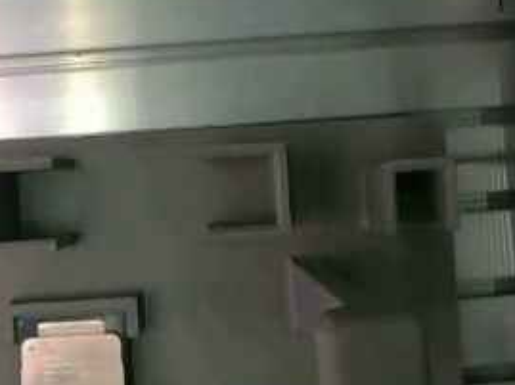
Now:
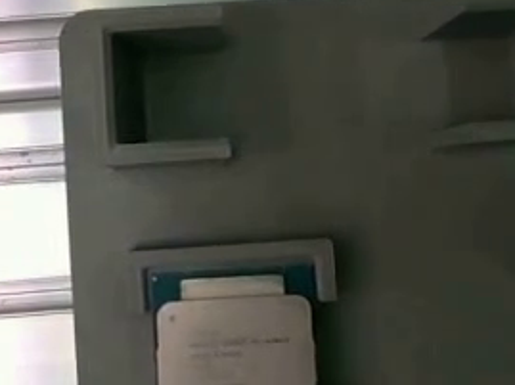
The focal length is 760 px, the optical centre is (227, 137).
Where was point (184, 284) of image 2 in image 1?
[40, 326]
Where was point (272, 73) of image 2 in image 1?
[105, 185]
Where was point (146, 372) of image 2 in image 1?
[19, 382]
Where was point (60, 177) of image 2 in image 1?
out of view
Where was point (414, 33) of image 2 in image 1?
[200, 157]
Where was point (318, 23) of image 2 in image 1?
[136, 151]
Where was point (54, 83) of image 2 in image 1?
out of view
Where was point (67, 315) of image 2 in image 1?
out of view
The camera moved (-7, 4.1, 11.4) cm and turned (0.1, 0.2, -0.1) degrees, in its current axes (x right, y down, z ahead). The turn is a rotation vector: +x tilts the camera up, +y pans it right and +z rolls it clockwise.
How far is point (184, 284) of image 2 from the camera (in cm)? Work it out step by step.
In image 1: (40, 326)
Lens distortion: small
Corrected for the turn = (40, 326) rotated by (-0.1, -0.2, 0.1) degrees = (37, 327)
Disparity in x = 37 - 184 = -147 px
Pixels from centre = 37 - 227 = -190 px
Depth = (focal length · move right - pixels from centre · move ahead) / disparity = (760 · (-7) - (-190) · 11.4) / (-147) = (-5320 - (-2166)) / (-147) = -3154 / (-147) = 21.5 cm
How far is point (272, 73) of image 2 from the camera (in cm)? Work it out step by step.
In image 1: (105, 185)
Lens distortion: small
Corrected for the turn = (105, 185) rotated by (-0.1, -0.2, 0.1) degrees = (102, 186)
Disparity in x = 102 - 272 = -170 px
Pixels from centre = 102 - 227 = -125 px
Depth = (focal length · move right - pixels from centre · move ahead) / disparity = (760 · (-7) - (-125) · 11.4) / (-170) = (-5320 - (-1425)) / (-170) = -3895 / (-170) = 22.9 cm
